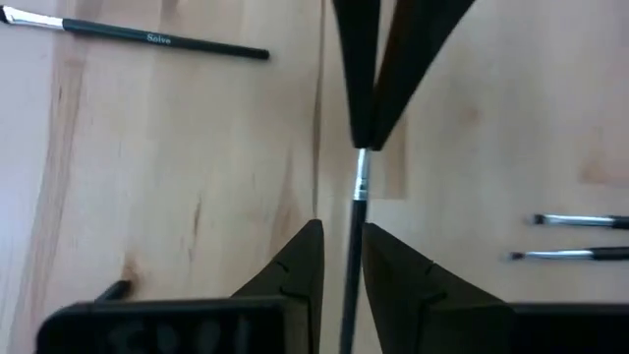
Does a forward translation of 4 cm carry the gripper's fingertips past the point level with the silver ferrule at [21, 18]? No
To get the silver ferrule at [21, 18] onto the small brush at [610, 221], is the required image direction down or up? Down
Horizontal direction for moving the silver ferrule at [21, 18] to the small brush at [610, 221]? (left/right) Right
